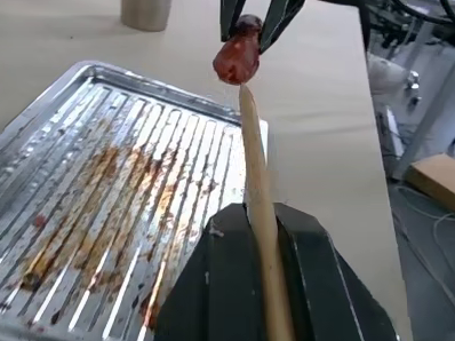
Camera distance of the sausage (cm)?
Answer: 19.8 cm
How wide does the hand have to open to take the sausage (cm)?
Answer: 1.7 cm
